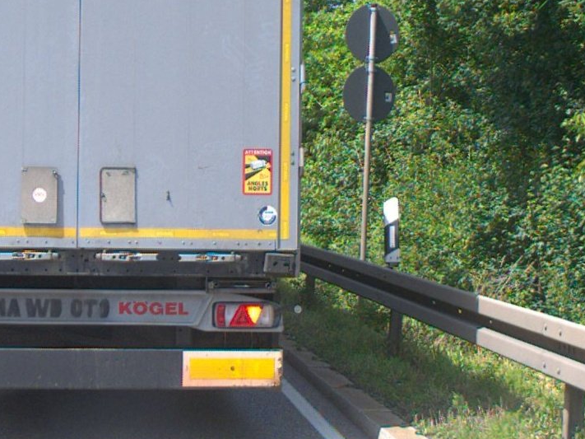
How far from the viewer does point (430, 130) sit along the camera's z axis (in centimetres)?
1989

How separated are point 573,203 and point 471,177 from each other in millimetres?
1838

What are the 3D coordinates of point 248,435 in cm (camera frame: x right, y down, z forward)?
(-27, 123, 801)

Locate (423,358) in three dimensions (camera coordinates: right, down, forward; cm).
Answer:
(104, 107, 1095)

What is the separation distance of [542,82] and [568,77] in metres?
0.49

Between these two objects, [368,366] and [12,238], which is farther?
[368,366]

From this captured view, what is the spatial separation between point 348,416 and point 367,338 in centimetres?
328

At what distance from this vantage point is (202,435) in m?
7.99

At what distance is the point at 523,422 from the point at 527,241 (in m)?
7.65

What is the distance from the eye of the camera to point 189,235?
7476 millimetres

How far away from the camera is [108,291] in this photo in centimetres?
1161

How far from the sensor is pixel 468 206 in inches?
663

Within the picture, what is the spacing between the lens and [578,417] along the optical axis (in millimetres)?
7223

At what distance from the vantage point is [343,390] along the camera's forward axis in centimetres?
939

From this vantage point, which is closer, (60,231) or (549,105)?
(60,231)

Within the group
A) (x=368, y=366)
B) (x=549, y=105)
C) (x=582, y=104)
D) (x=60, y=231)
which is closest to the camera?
(x=60, y=231)

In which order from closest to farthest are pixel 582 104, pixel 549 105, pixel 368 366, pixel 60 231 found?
pixel 60 231 < pixel 368 366 < pixel 582 104 < pixel 549 105

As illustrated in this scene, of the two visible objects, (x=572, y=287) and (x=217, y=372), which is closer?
(x=217, y=372)

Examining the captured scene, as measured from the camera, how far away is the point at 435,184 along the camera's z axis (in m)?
18.2

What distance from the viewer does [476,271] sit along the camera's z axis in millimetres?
15901

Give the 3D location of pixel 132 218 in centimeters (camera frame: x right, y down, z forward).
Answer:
(-93, 0, 769)

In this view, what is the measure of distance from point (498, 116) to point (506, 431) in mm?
8929

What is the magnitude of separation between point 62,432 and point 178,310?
107 centimetres
